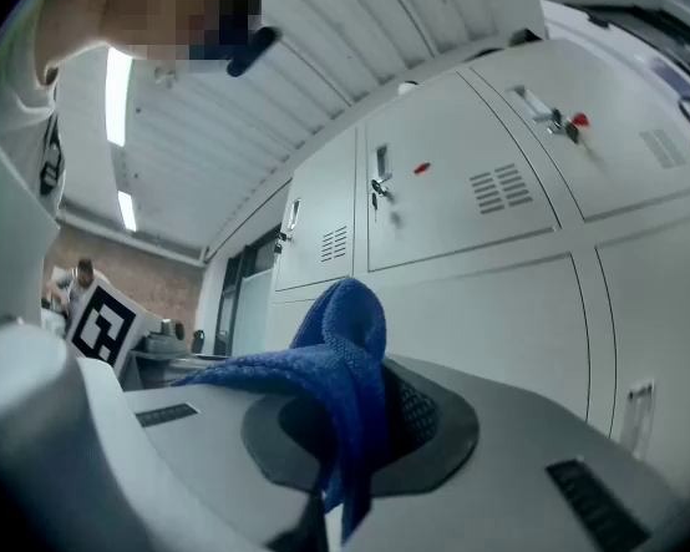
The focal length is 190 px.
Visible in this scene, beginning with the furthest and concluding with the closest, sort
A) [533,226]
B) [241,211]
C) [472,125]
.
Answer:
[241,211]
[472,125]
[533,226]

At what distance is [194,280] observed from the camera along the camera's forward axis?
3.632 metres

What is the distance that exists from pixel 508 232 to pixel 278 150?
2.122m

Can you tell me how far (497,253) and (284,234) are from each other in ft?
1.553

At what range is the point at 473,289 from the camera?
7.34 inches

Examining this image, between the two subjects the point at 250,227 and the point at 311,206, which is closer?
the point at 311,206

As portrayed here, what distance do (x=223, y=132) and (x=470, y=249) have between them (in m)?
2.245

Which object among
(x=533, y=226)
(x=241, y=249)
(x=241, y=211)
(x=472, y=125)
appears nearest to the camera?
(x=533, y=226)

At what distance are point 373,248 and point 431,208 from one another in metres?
0.111

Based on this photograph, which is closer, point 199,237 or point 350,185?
point 350,185

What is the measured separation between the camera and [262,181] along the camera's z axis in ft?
6.778

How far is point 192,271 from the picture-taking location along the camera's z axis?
11.827 feet

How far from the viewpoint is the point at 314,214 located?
44.8cm

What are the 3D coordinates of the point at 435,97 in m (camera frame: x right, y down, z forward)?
(0.185, -0.380, 0.272)

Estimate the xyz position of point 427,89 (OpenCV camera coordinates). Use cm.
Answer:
(18.3, -43.5, 29.1)

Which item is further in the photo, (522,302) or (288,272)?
(288,272)

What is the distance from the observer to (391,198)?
29.7cm

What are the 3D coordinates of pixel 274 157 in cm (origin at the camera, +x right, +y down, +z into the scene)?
(-77.9, -124.0, 174.3)

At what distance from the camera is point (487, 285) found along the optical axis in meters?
0.177

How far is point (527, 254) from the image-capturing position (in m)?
0.150

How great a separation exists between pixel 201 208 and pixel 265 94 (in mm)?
2207

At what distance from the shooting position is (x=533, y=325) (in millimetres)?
135

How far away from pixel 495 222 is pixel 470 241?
39mm
